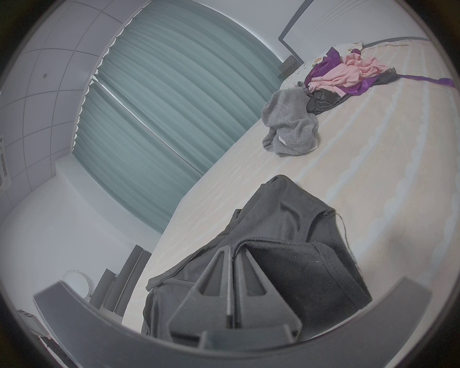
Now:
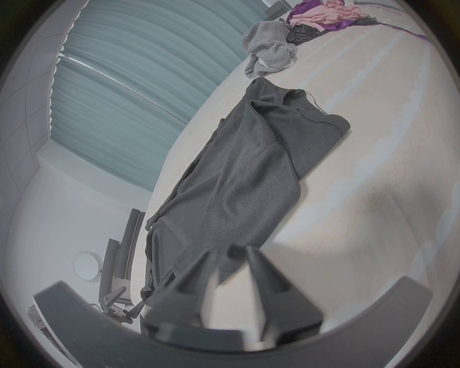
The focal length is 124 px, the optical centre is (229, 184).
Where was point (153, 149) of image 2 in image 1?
[167, 192]
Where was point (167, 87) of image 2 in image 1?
[187, 137]
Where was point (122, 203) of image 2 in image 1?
[127, 237]
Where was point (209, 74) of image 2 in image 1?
[227, 129]
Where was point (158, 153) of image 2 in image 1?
[171, 197]
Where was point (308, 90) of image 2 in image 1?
[338, 207]
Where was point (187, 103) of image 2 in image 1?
[204, 155]
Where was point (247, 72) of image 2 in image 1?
[265, 144]
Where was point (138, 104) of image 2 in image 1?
[159, 148]
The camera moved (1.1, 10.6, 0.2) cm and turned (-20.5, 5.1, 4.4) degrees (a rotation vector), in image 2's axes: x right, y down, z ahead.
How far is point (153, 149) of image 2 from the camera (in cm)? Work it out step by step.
In image 1: (167, 192)
Lens distortion: too large to triangulate
Estimated depth ~ 163.9 cm
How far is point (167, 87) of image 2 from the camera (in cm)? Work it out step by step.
In image 1: (187, 137)
Lens distortion: too large to triangulate
Estimated depth ~ 108.4 cm
